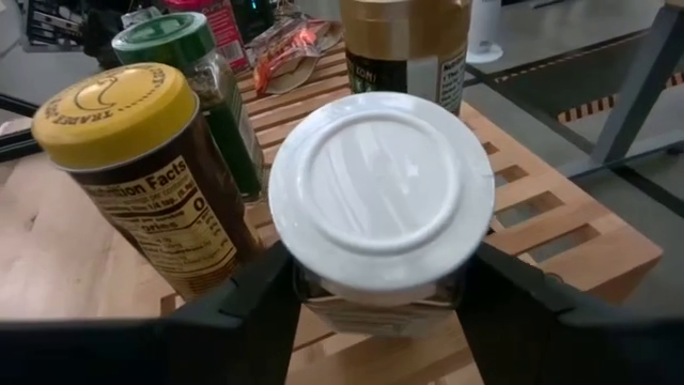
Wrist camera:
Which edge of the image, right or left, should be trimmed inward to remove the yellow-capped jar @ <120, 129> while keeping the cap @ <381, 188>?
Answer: left
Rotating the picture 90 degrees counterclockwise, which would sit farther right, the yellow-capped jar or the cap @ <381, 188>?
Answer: the cap
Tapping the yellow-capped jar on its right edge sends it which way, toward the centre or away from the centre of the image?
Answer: away from the centre
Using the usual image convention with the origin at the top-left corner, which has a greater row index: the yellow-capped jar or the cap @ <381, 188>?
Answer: the cap
